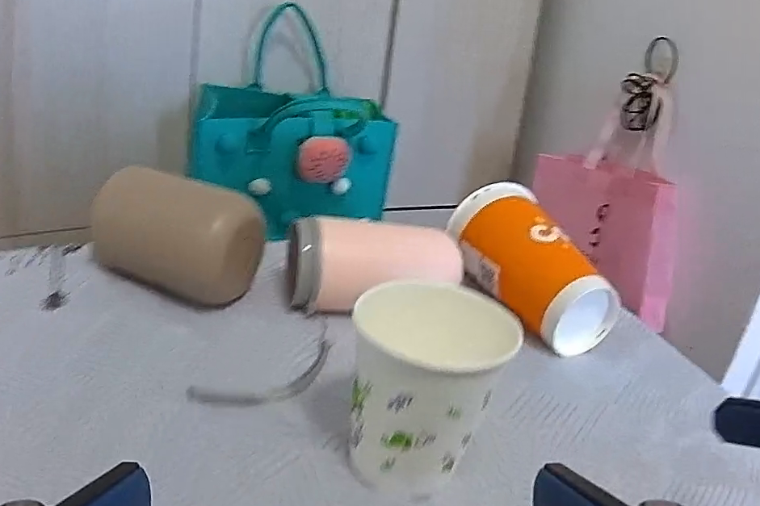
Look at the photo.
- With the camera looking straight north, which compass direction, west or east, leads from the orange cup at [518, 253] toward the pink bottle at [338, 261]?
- west
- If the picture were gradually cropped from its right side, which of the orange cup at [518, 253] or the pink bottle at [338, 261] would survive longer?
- the pink bottle
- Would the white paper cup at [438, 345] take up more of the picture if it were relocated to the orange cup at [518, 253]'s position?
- no
